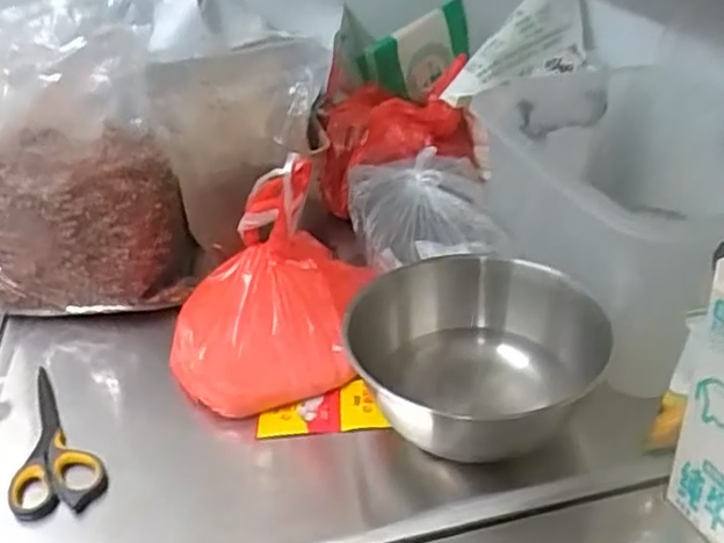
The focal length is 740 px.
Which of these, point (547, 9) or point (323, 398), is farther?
point (547, 9)

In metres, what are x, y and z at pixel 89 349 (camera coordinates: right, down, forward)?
(-0.307, 0.088, 0.833)

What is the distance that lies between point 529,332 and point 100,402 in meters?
0.474

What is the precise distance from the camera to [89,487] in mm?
619

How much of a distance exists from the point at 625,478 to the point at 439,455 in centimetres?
14.5

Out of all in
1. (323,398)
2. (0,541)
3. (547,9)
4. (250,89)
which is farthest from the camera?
(547,9)

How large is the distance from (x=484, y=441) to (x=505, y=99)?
412mm

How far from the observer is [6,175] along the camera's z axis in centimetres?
78.2

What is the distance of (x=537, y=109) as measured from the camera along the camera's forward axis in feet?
2.569

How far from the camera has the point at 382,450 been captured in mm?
633

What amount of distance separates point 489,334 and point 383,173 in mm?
232

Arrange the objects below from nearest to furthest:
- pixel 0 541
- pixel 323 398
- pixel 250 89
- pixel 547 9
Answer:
pixel 0 541 < pixel 323 398 < pixel 250 89 < pixel 547 9

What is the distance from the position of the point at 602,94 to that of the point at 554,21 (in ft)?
0.548

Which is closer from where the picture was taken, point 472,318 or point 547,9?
point 472,318

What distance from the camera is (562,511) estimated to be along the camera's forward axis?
56.7cm

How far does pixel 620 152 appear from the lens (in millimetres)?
803

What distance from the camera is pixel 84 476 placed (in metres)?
0.626

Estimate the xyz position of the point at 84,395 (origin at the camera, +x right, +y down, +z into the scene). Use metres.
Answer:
(-0.310, 0.138, 0.825)

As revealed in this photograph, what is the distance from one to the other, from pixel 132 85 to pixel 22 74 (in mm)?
110

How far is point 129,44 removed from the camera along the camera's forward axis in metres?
0.781

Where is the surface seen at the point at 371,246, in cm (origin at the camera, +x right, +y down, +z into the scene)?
(1.0, -2.6, 76.0)

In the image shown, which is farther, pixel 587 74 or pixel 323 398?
pixel 587 74

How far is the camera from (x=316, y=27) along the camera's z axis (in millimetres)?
1011
